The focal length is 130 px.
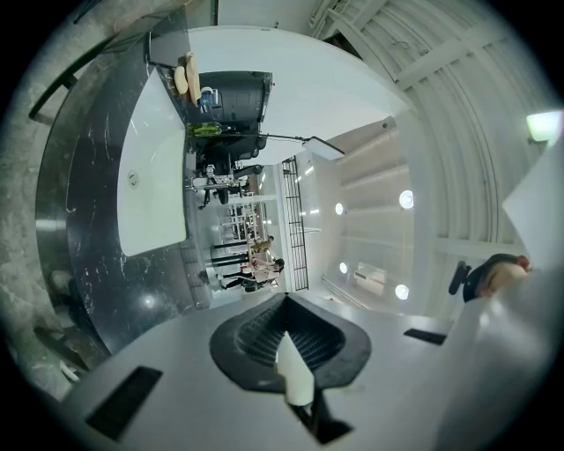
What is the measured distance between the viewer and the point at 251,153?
99.78 inches

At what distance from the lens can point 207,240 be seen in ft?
7.47

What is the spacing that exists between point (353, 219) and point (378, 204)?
143.6 cm

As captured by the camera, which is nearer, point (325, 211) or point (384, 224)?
point (384, 224)

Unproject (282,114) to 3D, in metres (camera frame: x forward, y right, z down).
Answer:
(1.780, -0.024, -1.844)

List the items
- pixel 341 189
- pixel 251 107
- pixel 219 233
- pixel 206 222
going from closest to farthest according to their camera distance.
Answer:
pixel 251 107
pixel 206 222
pixel 219 233
pixel 341 189

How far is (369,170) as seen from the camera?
4.91 m

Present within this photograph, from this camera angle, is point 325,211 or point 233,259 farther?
point 325,211

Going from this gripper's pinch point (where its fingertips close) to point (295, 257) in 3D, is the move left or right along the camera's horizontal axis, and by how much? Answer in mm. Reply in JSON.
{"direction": "right", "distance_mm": 553}

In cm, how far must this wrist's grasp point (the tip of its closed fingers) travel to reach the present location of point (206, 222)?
271.0

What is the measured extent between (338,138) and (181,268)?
7572 mm

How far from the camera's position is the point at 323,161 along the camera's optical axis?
237.65 inches

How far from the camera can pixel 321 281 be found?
6569 millimetres

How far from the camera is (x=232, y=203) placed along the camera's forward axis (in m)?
5.32

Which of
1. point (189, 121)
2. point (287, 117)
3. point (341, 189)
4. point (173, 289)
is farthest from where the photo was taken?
point (341, 189)

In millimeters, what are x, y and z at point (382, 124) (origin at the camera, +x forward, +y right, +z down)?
(3684, 3805, -3989)

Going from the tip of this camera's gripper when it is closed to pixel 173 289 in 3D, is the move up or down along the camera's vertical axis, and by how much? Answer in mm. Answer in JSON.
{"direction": "down", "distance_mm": 105}

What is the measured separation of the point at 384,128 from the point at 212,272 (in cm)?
714.9

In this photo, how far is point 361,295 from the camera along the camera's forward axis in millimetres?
5093

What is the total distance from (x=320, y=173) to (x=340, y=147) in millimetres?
1731

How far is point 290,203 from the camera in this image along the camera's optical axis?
6324 mm

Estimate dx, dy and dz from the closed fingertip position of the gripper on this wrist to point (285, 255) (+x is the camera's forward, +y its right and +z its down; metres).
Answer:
(5.957, 0.089, 1.284)

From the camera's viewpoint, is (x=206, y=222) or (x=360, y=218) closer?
(x=206, y=222)

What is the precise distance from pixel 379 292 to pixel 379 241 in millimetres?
2173

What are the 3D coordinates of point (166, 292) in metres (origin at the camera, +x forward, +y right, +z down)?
(0.234, -0.274, 0.153)

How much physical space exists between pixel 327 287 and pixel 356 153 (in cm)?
671.2

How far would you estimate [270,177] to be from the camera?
235.32 inches
